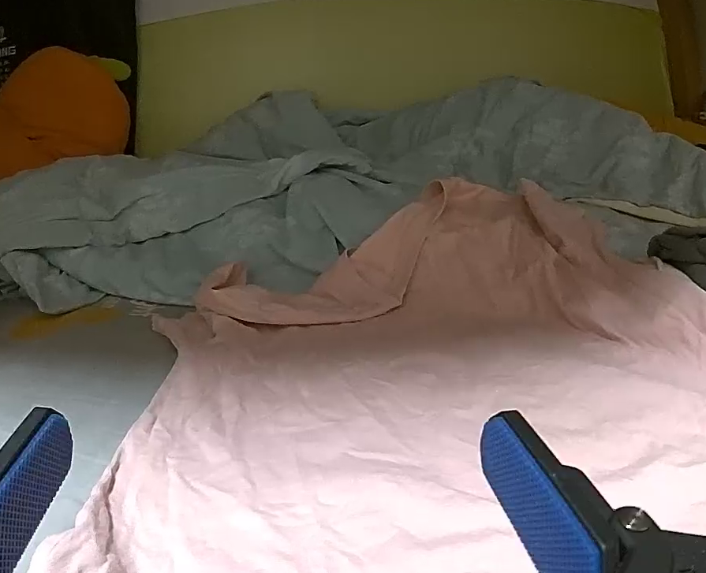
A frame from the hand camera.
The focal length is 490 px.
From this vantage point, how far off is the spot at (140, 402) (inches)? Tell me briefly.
The camera is separated from the spot at (140, 402) by 12.8 in.
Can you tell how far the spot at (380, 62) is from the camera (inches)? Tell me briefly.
The depth of the spot at (380, 62) is 40.3 in.
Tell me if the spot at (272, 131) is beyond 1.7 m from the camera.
no
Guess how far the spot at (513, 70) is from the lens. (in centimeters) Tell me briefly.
The depth of the spot at (513, 70) is 104.9 cm.
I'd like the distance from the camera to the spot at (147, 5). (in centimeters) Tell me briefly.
Looking through the camera, the spot at (147, 5) is about 94.4 cm away.
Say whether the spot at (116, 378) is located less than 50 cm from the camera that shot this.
yes
